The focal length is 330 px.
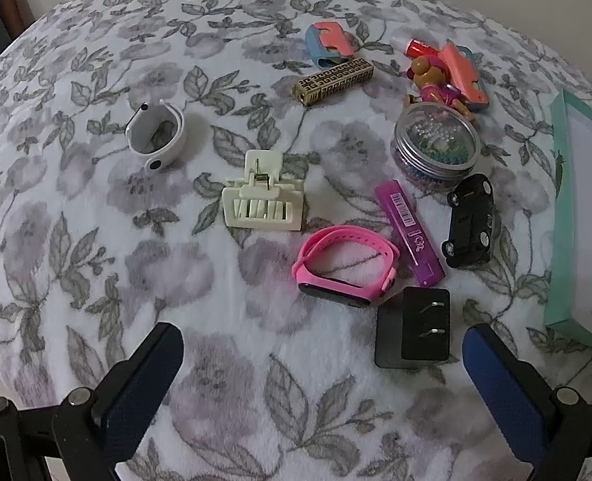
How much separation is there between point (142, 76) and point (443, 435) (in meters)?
0.413

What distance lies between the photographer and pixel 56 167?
24.8 cm

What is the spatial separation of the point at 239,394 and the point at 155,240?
0.119 meters

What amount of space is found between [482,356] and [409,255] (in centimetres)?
12.4

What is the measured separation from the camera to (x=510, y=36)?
353 millimetres

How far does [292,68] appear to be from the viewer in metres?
0.294

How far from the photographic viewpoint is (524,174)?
0.820 ft

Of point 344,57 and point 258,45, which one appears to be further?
point 258,45

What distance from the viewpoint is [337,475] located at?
162 millimetres

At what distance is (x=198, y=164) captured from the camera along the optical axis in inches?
9.72

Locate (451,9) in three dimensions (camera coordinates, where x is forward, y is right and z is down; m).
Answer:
(0.370, 0.228, -0.349)

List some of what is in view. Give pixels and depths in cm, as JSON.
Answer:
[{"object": "floral blanket", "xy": [54, 196], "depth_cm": 23.6}]

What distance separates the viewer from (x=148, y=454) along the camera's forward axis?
163 mm

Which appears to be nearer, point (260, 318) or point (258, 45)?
point (260, 318)

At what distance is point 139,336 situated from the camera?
0.636 feet

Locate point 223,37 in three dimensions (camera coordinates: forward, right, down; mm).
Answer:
(318, -86, -227)

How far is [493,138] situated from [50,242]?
0.407 meters

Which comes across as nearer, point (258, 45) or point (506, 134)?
point (506, 134)
